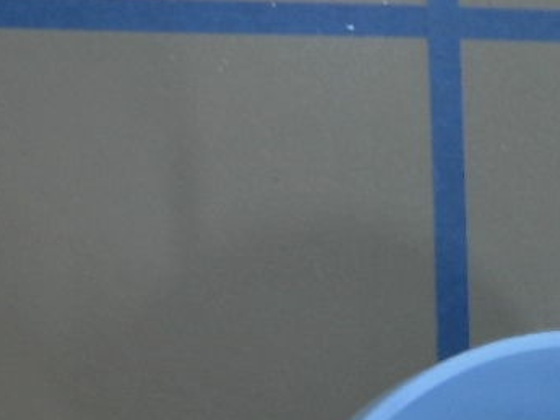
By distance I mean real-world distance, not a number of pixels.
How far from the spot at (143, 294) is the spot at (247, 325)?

3.1 centimeters.

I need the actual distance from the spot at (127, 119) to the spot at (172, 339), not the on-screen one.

6.5 centimeters.

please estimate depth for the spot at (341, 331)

22.1 centimeters.

